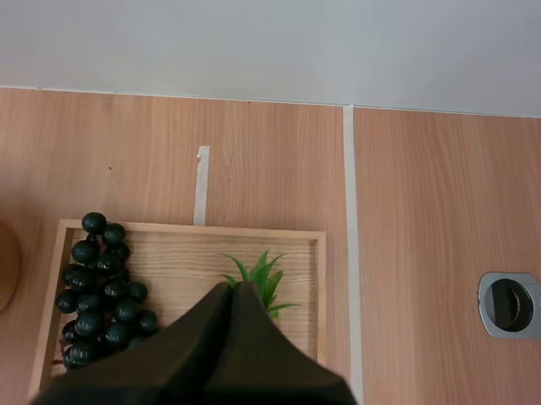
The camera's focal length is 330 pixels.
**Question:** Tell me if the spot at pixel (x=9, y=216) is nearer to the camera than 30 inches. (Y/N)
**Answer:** Y

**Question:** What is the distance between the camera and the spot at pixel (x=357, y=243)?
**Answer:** Measured from the camera, the spot at pixel (x=357, y=243) is 13.9 inches away.

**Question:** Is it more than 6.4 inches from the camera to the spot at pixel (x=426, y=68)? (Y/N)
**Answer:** Y

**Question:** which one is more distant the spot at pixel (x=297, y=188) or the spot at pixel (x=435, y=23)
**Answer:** Between the spot at pixel (x=435, y=23) and the spot at pixel (x=297, y=188), the one that lies farther from the camera is the spot at pixel (x=297, y=188).

